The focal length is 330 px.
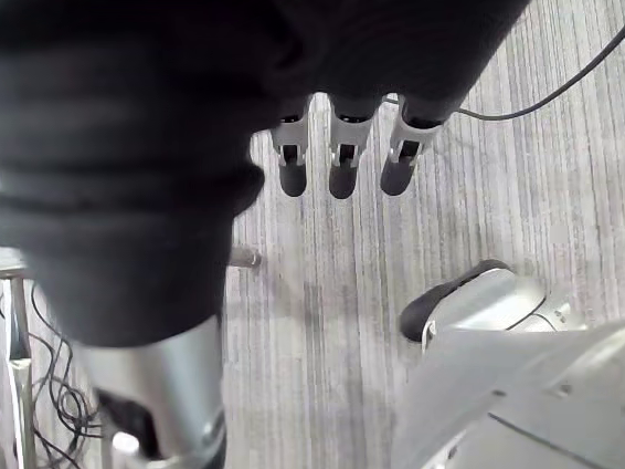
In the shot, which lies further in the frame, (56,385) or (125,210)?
(56,385)

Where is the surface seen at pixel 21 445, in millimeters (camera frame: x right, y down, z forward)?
(-550, 398, 575)

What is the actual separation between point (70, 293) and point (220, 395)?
4.6cm

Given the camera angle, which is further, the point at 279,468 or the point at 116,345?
the point at 279,468

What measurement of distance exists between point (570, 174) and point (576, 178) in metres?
0.011

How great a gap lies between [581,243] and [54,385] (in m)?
1.054

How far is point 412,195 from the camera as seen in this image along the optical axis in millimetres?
588

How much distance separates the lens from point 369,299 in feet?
1.912

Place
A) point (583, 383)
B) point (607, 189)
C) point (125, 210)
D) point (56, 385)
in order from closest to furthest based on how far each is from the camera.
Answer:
1. point (125, 210)
2. point (583, 383)
3. point (607, 189)
4. point (56, 385)

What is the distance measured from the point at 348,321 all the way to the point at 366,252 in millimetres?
125

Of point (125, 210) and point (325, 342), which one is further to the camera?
point (325, 342)

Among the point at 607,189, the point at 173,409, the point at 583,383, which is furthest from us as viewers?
the point at 607,189

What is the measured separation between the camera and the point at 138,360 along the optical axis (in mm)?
69

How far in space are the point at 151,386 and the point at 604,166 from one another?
0.675 m

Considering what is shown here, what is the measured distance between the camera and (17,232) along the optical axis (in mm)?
54

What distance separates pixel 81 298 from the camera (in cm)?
6.1

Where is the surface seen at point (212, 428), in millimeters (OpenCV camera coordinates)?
(-27, 53, 87)

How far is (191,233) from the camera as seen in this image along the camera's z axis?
6.1 cm

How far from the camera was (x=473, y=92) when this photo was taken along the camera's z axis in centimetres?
58.5

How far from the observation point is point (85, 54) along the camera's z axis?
0.042 m

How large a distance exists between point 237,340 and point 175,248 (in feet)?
1.987

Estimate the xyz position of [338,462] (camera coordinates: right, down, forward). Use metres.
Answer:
(0.045, 0.396, 0.561)

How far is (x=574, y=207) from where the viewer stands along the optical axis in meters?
0.537
